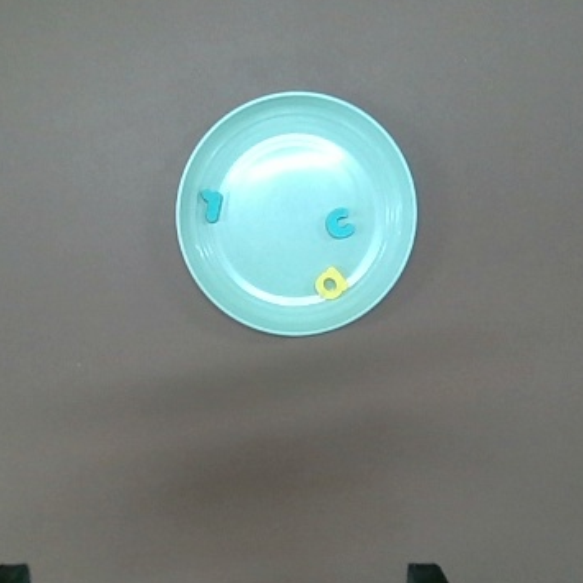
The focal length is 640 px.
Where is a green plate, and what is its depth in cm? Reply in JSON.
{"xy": [298, 197], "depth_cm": 53.9}
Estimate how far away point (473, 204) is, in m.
0.546
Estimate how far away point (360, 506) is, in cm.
59.1
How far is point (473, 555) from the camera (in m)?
0.600
